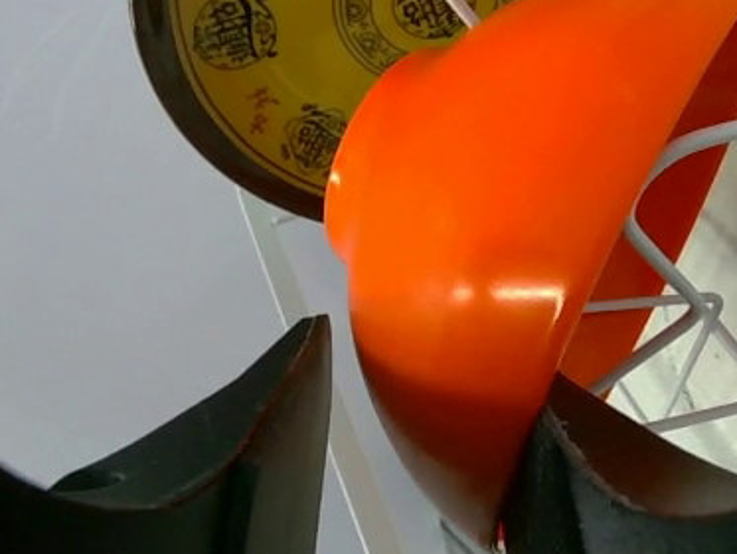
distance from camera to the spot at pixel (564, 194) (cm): 9.5
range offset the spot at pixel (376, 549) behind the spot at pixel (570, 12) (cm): 13.4
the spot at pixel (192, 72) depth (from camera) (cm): 20.7
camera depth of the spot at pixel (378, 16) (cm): 20.8
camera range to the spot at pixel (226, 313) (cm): 52.1
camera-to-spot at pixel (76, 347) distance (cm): 49.7
